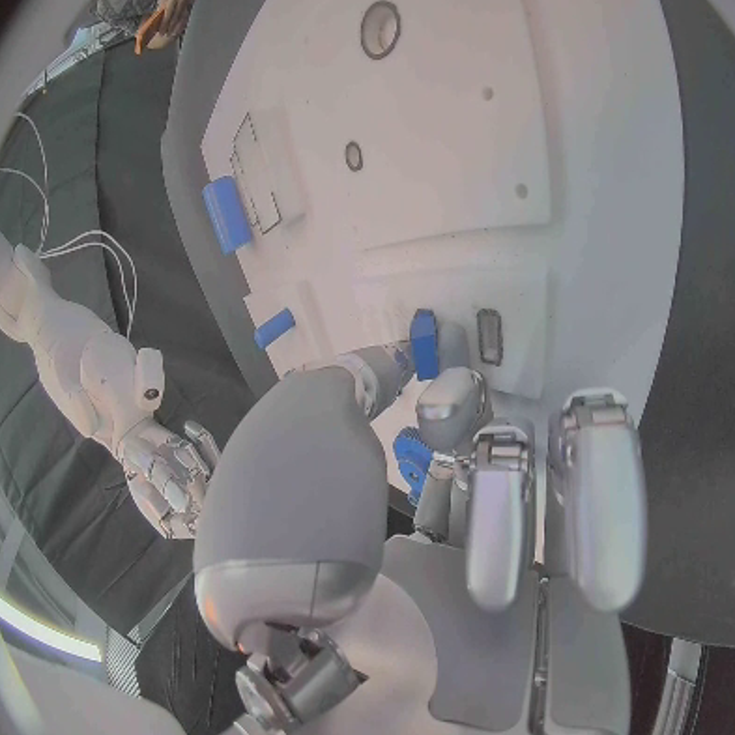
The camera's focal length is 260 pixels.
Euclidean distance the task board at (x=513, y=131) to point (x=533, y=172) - 0.014 m
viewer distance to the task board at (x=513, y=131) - 0.066 m
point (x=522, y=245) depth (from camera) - 0.088 m
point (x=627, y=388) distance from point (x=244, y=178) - 0.281 m
